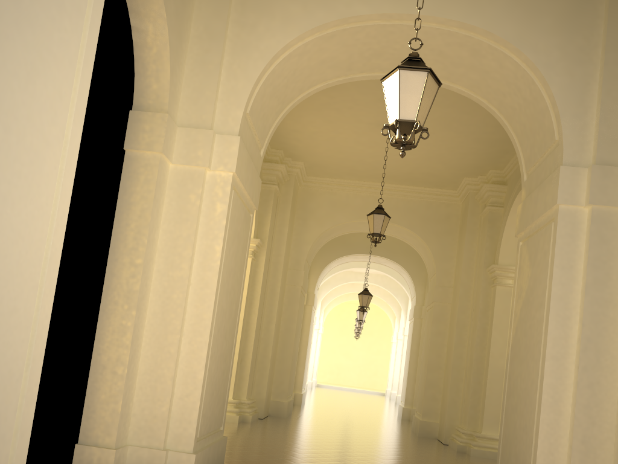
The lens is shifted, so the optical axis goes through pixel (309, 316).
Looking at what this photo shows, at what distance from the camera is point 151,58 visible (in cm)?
564

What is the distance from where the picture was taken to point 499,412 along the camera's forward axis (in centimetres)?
1169

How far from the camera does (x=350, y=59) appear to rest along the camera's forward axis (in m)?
6.93

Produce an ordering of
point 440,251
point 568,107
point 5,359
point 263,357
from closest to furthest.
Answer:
point 5,359
point 568,107
point 263,357
point 440,251

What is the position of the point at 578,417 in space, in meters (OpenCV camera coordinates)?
(2.74, 1.03, 5.37)

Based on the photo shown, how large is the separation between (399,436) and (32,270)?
11.8m

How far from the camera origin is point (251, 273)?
12690 mm

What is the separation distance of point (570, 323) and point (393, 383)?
25.9 meters

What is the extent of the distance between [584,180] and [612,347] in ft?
5.89

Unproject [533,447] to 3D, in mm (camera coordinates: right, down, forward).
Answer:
(2390, 1391, 5618)

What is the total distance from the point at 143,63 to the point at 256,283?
7.35 m

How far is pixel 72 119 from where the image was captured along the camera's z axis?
9.04 feet

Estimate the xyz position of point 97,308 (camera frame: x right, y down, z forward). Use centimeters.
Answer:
(-220, -8, 551)

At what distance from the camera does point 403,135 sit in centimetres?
429

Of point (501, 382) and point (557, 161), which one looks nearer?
point (557, 161)

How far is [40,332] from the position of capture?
2.69 m

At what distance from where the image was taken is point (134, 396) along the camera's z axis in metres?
5.75

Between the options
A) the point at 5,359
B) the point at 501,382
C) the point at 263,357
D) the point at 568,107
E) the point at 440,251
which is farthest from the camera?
the point at 440,251

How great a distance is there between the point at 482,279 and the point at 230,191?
8040 mm

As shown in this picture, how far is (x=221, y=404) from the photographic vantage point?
267 inches

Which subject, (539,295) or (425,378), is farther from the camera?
(425,378)

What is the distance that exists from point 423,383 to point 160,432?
987 centimetres

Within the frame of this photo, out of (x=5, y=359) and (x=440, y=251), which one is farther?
(x=440, y=251)
